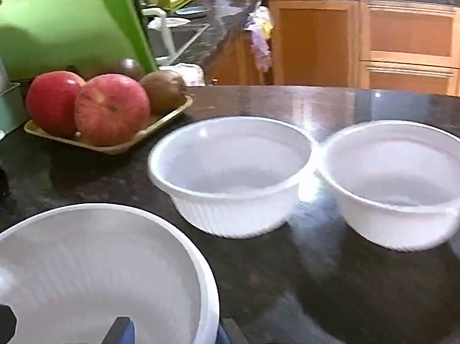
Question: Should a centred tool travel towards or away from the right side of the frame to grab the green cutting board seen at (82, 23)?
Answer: away from

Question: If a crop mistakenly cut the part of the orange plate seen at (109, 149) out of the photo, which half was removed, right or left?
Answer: left

